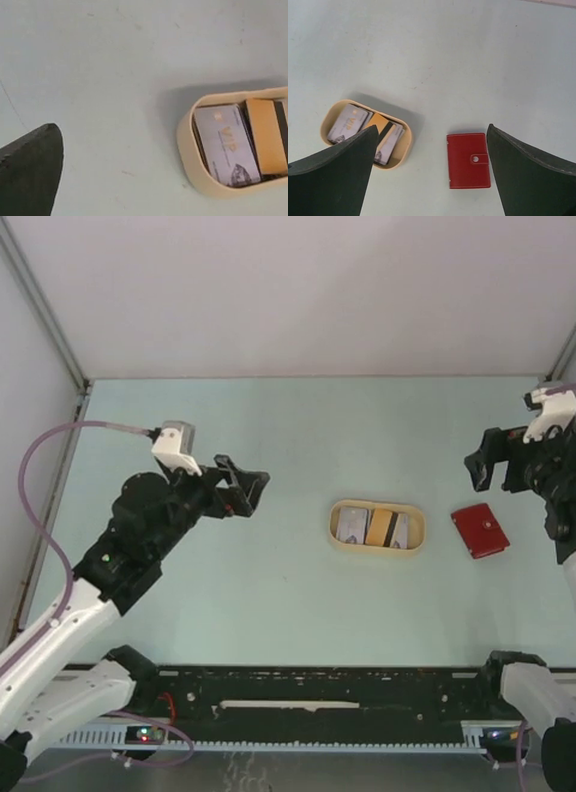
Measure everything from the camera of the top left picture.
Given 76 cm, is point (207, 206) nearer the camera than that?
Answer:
Yes
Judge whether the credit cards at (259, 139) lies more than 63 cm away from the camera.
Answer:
No
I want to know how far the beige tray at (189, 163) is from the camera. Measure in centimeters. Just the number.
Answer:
43.2
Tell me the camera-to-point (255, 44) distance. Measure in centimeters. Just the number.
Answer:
56.1
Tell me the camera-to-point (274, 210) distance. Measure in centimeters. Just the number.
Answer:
46.4
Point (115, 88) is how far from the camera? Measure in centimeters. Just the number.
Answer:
46.5
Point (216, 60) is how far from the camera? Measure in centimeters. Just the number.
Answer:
52.6
